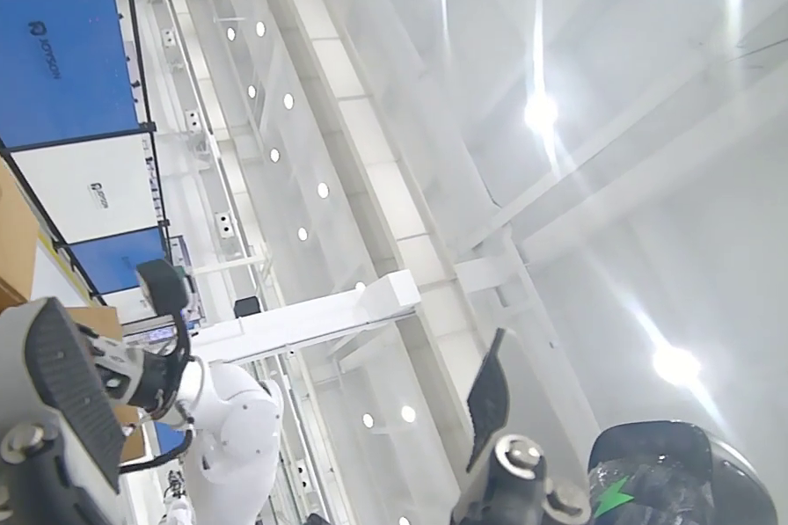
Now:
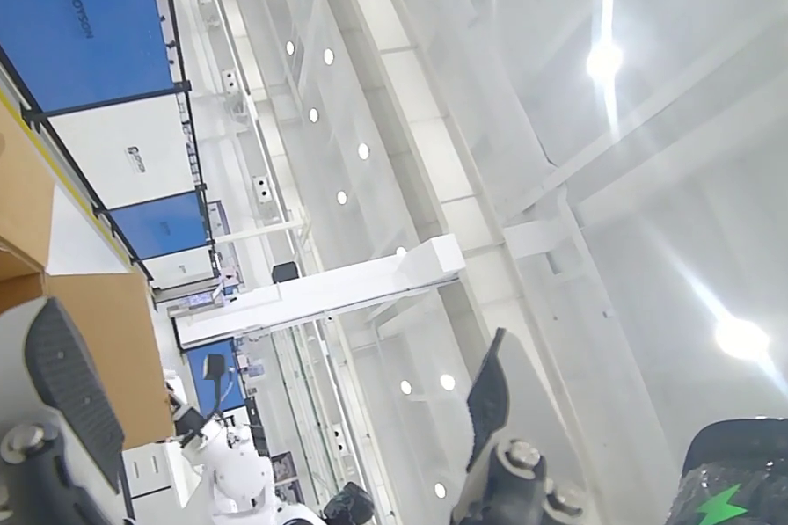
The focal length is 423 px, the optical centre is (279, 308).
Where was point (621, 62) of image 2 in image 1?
[556, 113]
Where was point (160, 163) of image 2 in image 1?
[123, 198]
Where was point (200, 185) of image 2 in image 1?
[162, 220]
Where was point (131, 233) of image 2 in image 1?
[91, 267]
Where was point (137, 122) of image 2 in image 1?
[101, 159]
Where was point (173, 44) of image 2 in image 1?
[138, 84]
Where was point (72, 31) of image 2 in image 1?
[41, 71]
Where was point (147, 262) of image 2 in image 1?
[107, 297]
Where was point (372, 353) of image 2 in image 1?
[334, 387]
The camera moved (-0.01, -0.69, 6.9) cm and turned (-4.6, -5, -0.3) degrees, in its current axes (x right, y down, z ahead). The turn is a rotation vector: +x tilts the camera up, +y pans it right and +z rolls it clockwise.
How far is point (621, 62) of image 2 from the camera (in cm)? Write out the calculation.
Same point in image 1: (556, 113)
Lens distortion: too large to triangulate
Estimated depth ~ 356.2 cm
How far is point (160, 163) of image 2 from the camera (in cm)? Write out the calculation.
Same point in image 1: (123, 198)
Lens distortion: small
Without the rotation = (123, 198) rotated by (4.6, 5, 0.3) degrees = (161, 164)
Disparity in x = 161 - 160 = 1 px, too small to triangulate
Estimated depth ~ 351.9 cm
